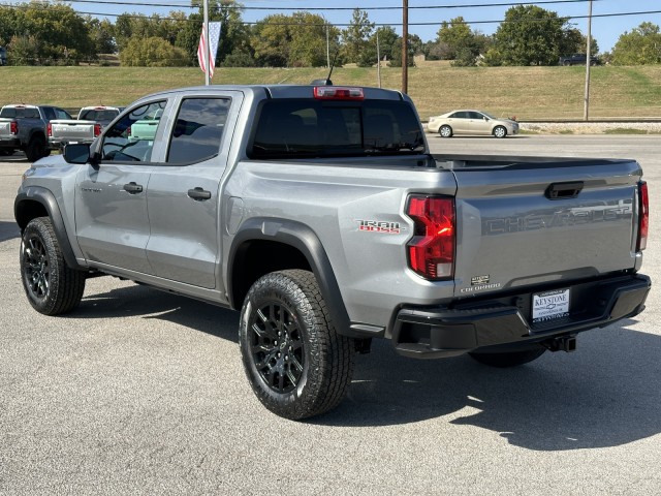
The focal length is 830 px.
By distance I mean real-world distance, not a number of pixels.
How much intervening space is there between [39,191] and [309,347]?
3.56m

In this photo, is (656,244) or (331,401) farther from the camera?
(656,244)

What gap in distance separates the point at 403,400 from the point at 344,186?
1520mm

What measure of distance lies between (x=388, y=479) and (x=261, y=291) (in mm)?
1396

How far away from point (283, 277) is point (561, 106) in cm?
6265

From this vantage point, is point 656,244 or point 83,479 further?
point 656,244

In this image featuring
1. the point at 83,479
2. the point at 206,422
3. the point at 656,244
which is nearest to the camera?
the point at 83,479

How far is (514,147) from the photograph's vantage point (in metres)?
32.1

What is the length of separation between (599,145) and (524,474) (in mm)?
29049

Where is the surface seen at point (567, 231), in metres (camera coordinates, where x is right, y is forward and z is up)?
(1.27, 4.48, 0.09)

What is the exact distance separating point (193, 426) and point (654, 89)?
70.6m

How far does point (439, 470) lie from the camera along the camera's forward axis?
162 inches

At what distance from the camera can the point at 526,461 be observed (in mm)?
4254

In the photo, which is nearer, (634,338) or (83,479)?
(83,479)

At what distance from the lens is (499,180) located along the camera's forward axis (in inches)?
163

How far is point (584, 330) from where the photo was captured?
15.2 ft

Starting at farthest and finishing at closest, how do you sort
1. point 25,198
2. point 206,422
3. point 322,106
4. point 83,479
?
point 25,198
point 322,106
point 206,422
point 83,479

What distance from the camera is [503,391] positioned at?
540 centimetres

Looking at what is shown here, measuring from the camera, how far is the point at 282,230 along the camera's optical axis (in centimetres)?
472

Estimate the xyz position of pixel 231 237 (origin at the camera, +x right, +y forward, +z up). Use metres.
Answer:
(-0.61, 5.14, 0.07)

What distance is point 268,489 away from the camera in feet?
12.8

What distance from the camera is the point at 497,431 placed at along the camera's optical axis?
470cm

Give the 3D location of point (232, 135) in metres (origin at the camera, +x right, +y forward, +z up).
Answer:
(-0.62, 5.32, 0.72)
